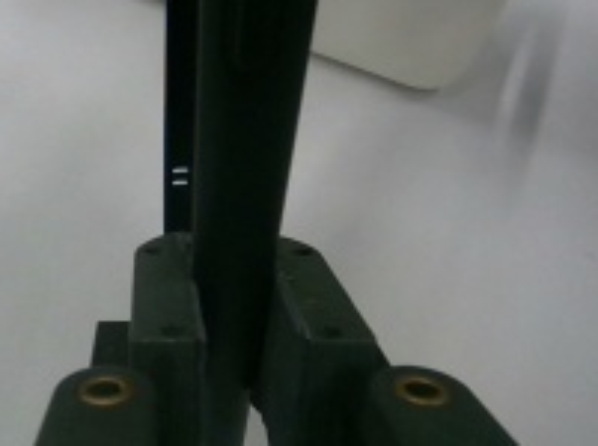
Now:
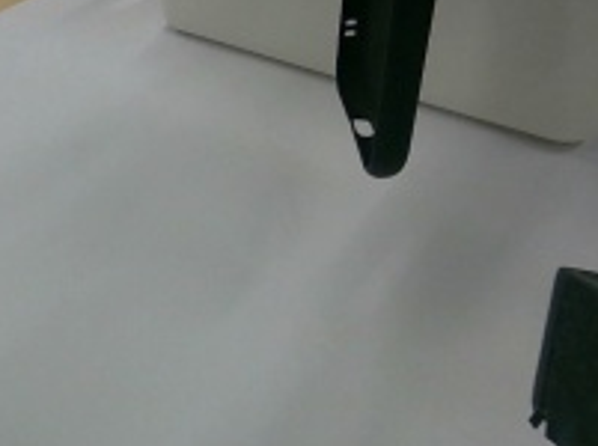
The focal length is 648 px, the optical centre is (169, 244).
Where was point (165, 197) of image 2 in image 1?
out of view
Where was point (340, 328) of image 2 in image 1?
hidden
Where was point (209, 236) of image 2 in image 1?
[4, 231]
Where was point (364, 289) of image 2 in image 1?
hidden
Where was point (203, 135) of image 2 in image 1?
[0, 81]
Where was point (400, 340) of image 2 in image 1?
hidden
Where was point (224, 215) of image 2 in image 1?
[25, 199]
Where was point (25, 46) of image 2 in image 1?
out of view
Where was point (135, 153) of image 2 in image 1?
out of view
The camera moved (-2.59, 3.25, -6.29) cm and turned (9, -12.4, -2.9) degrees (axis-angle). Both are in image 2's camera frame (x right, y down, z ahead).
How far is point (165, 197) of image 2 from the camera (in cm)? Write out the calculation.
In image 1: out of view, so can't triangulate
Depth by eye ≈ 30.8 cm
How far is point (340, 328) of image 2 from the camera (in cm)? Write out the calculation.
In image 1: hidden, so can't triangulate
Depth by eye ≈ 24.5 cm
